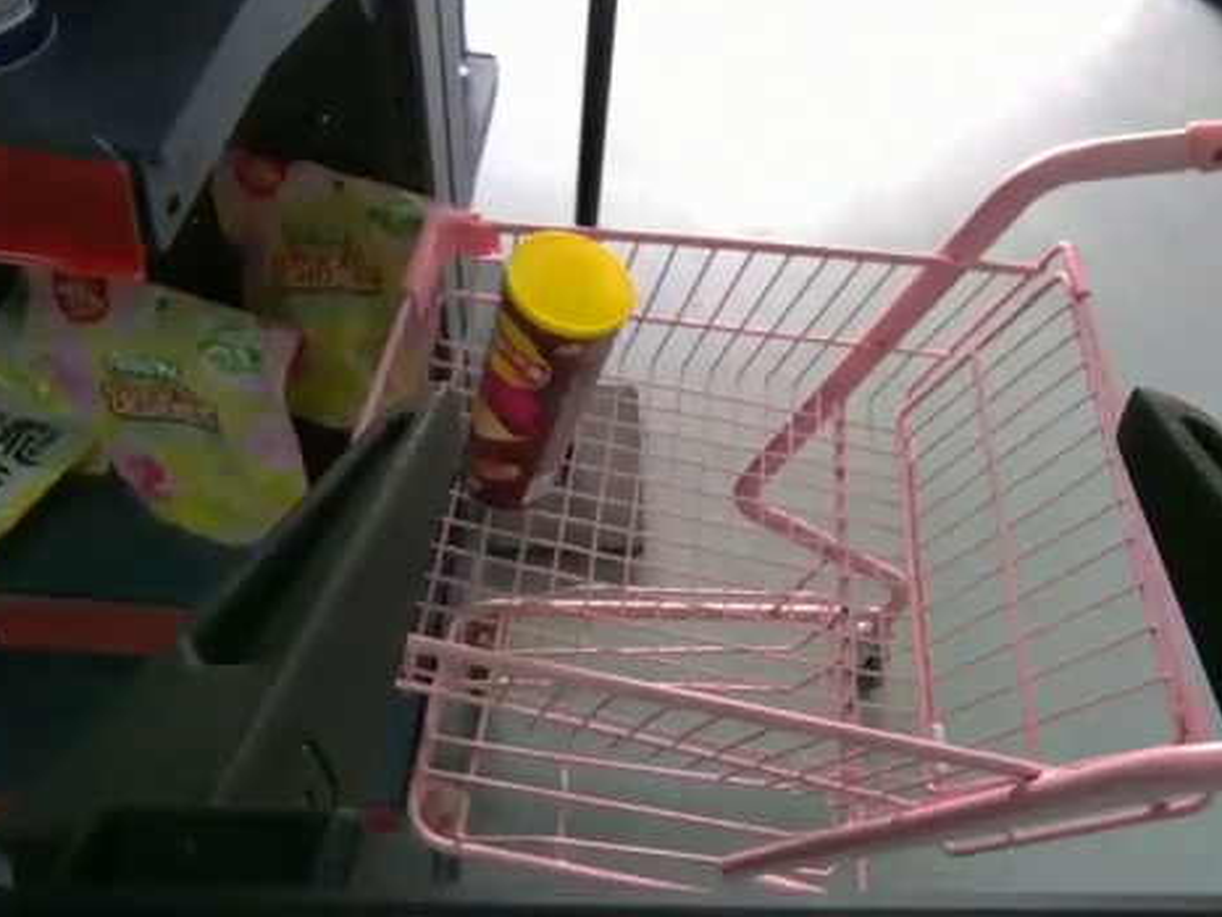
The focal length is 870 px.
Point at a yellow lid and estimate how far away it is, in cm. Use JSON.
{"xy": [568, 277], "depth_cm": 46.3}
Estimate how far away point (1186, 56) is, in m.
2.456
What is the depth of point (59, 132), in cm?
28.8
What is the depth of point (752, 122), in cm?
194.8
